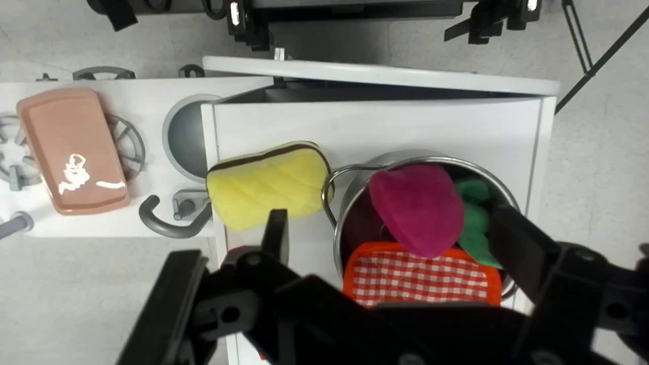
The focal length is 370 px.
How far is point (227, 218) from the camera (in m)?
0.252
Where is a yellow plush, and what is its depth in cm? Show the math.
Position in the image: (257, 183)
Endpoints: (211, 201), (330, 170)
Size in pixels = sqrt((330 - 211)^2 + (201 - 170)^2) = 123 px
Real size: about 8.2 cm
Depth = focal length * real size / size in pixels = 370 * 8.2 / 123 = 24.7 cm
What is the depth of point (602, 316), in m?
0.116
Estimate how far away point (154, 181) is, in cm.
70.1
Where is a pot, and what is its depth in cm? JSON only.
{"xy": [463, 169], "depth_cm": 24.2}
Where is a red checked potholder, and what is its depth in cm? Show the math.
Position in the image: (391, 275)
Endpoints: (344, 274), (499, 274)
Size in pixels = 499 - 344 = 155 px
Real size: about 10.0 cm
Depth = focal length * real size / size in pixels = 370 * 10.0 / 155 = 23.9 cm
